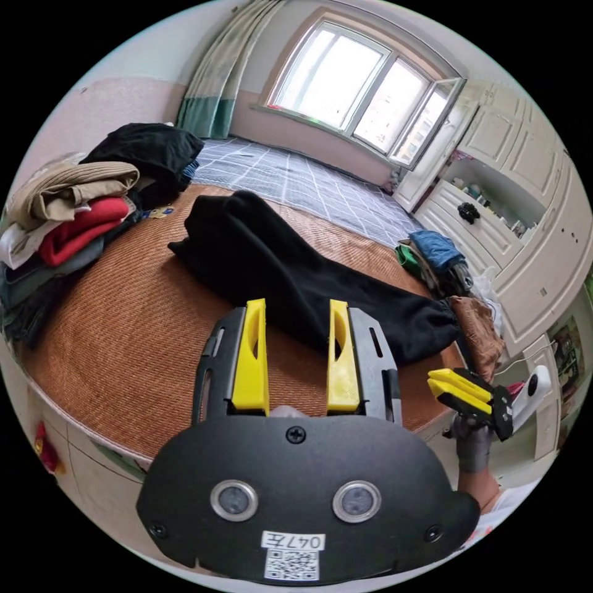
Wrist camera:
> Distance from camera: which is greater, the spot at pixel (361,154) or the spot at pixel (427,393)?
The spot at pixel (361,154)
> Depth reading at the spot at pixel (172,281)? Measure in cm.
28.1 cm
> Looking at this photo, what's the depth of the spot at pixel (170,304)? Measure in cm.
25.6 cm
> Could you estimate how far the spot at pixel (238,273) is from the camera? Measure in cm.
30.3 cm
